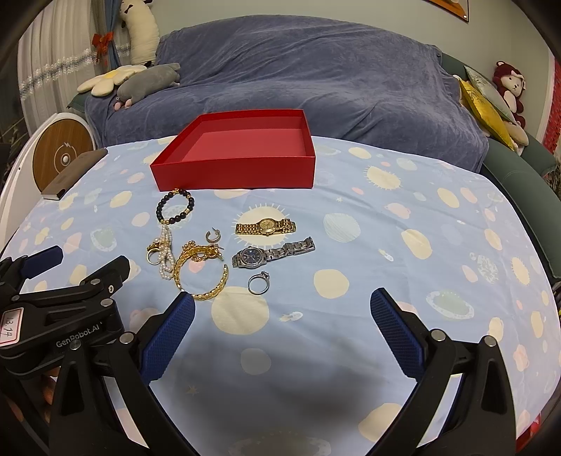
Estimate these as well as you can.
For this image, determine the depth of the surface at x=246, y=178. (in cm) 28.5 cm.
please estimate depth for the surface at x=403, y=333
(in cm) Somewhere near 7.0 cm.
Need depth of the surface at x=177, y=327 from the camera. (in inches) It's about 3.3 in away.
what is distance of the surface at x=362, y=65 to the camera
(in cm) 90.7 cm, roughly.
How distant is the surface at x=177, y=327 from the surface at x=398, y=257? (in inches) That's roughly 8.9 in.
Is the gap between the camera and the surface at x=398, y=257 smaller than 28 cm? yes
